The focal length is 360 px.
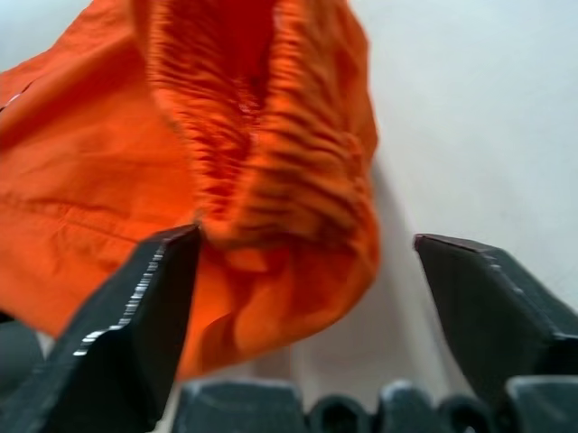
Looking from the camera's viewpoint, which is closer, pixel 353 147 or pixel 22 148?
pixel 353 147

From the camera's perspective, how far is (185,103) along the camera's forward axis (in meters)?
0.10

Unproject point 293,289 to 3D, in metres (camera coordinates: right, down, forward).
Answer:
(0.002, 0.020, 0.095)

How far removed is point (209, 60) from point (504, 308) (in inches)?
3.91

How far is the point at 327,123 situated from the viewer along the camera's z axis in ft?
0.27

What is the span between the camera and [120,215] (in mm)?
177

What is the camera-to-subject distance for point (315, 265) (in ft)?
0.30

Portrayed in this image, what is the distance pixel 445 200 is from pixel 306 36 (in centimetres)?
10.6

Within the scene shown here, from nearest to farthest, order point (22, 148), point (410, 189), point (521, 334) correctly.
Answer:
point (521, 334) < point (410, 189) < point (22, 148)

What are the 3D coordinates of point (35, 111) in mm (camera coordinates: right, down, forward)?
(-159, -65, 226)

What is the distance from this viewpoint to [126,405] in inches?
2.45

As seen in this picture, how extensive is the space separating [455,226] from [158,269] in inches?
4.89

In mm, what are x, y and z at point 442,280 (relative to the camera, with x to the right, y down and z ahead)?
(39, 17, 88)

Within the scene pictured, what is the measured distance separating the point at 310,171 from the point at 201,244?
0.04m

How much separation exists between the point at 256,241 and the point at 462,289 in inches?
1.87

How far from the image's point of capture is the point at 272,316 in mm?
96

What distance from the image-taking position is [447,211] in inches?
6.02

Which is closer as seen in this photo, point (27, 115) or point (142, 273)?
point (142, 273)

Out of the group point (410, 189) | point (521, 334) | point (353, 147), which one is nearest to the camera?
point (521, 334)

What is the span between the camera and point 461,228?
0.482ft

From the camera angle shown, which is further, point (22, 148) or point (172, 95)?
point (22, 148)

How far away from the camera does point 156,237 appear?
3.13 inches
